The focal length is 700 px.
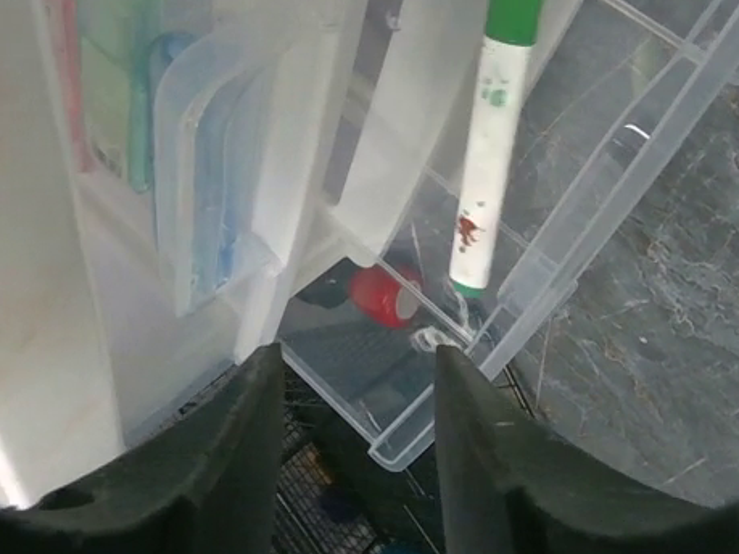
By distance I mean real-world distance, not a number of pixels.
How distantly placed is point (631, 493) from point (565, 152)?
0.229 m

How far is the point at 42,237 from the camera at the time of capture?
0.372ft

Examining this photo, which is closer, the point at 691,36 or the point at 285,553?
the point at 691,36

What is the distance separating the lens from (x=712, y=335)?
0.935ft

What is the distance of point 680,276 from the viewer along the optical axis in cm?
27.9

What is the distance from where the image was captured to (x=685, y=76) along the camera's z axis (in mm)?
233

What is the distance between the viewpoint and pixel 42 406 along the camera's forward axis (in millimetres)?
147

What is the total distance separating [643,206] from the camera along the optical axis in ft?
0.896

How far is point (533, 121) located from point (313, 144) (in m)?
0.145

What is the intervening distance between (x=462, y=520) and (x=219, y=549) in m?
0.038

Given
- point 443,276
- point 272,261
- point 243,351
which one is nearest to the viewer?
point 272,261

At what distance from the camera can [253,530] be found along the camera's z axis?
0.100m

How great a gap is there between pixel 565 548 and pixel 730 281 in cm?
24.9

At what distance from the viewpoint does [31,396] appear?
5.56 inches

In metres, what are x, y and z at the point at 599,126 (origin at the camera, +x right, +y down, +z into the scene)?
(0.088, -0.058, 0.267)

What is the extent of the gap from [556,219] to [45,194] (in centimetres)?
23.9

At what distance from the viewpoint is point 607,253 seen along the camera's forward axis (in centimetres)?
29.8

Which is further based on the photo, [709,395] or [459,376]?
[709,395]

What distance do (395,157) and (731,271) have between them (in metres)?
0.136

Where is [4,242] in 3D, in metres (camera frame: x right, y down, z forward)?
(-0.056, -0.005, 0.106)

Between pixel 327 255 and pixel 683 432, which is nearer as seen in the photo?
pixel 327 255

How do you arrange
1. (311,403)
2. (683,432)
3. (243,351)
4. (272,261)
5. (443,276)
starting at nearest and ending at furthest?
(272,261)
(243,351)
(683,432)
(443,276)
(311,403)

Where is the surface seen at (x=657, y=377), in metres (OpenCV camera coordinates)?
(0.131, 0.046, 0.317)
